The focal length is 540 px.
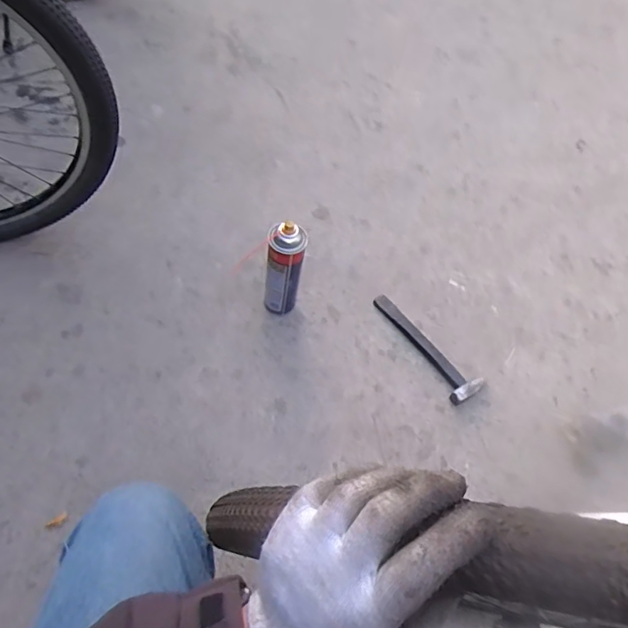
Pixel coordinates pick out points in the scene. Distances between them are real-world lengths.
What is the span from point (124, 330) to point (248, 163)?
1.849 feet

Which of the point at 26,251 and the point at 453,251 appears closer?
the point at 26,251

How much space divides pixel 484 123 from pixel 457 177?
241 millimetres

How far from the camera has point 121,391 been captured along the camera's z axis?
95.5cm

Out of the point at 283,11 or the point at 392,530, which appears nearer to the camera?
the point at 392,530

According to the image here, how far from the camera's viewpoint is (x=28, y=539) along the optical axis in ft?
2.593

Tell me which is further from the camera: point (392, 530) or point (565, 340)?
point (565, 340)

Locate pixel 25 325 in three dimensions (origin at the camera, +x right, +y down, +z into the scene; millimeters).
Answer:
(-530, 21, 969)

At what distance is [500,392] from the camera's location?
104.2cm

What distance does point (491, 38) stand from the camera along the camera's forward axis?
1701 mm

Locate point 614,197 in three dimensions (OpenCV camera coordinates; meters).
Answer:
(0.739, -0.284, 1.361)

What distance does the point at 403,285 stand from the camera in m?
1.168

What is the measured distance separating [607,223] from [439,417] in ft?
2.305

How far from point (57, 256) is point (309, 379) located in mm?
557

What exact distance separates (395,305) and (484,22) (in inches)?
44.59

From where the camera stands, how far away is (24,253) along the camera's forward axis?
3.386 ft

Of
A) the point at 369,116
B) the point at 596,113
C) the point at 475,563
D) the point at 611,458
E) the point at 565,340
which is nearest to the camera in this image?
the point at 475,563

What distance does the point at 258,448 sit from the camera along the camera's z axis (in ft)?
3.023

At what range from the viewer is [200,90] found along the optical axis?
146.7cm

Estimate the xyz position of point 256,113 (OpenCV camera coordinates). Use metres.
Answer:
(-0.153, -0.530, 1.460)

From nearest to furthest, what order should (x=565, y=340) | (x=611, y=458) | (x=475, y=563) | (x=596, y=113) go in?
1. (x=475, y=563)
2. (x=611, y=458)
3. (x=565, y=340)
4. (x=596, y=113)

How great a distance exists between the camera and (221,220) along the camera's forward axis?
1248mm

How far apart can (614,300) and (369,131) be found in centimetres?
70.1
